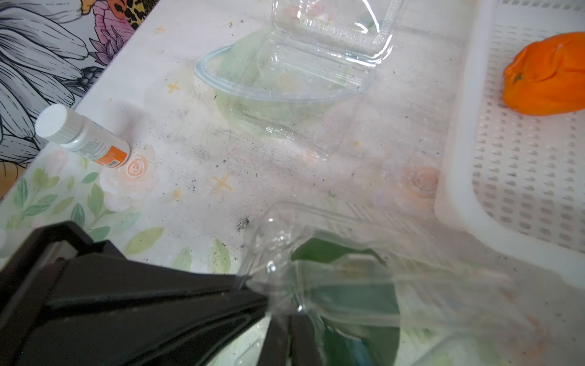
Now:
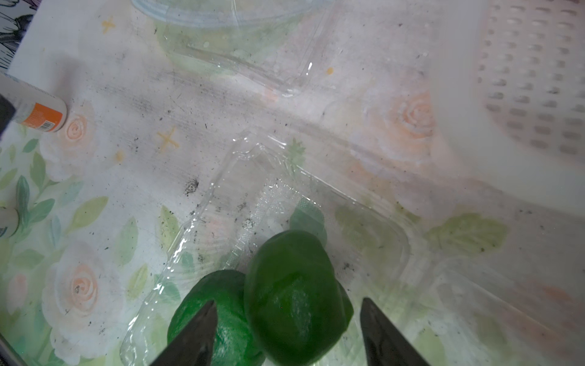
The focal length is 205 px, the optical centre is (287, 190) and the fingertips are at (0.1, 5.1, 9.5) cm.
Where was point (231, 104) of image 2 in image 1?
[278, 160]
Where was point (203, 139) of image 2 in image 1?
[253, 186]
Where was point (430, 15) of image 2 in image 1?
[427, 113]
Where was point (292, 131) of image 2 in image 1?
[328, 185]
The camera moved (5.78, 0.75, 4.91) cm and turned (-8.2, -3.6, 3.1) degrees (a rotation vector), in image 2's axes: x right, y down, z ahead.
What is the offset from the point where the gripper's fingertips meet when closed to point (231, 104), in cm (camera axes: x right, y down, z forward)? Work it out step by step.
Same point in image 1: (278, 160)
Lens distortion: small
Corrected for the turn = (278, 160) rotated by (8.2, 3.6, -3.1) degrees = (288, 129)
Shift in x = 288 - 231 = 57 px
Pixels from centre = 288 - 287 = 1 px
Depth = (focal length * move right - pixels from centre * move ahead) / shift = (205 * 5.78 - 1 * 4.91) / 57 = (1184.9 - 4.91) / 57 = 1179.99 / 57 = 20.7 cm
Right of the camera: about -5.6 cm
Down from the camera: about -8.1 cm
Offset = (right, down, depth) - fingertips = (-5.6, -8.1, 20.7) - (0.1, 5.1, 9.5) = (-5.7, -13.2, 11.2) cm
Would closing now pinch that exact spot? no
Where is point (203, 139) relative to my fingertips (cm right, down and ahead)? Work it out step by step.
Same point in image 1: (253, 186)
Lens distortion: small
Corrected for the turn = (253, 186) rotated by (8.2, 3.6, -3.1) degrees = (265, 158)
Shift in x = 265 - 203 = 62 px
Pixels from centre = 265 - 287 = -22 px
Depth = (focal length * move right - pixels from centre * move ahead) / shift = (205 * 5.78 - (-22) * 4.91) / 62 = (1184.9 - (-108.02)) / 62 = 1292.92 / 62 = 20.9 cm
Right of the camera: about -8.5 cm
Down from the camera: about -4.8 cm
Offset = (right, down, depth) - fingertips = (-8.5, -4.8, 20.9) - (0.1, 5.1, 9.5) = (-8.6, -9.9, 11.4) cm
Would closing now pinch that exact spot? no
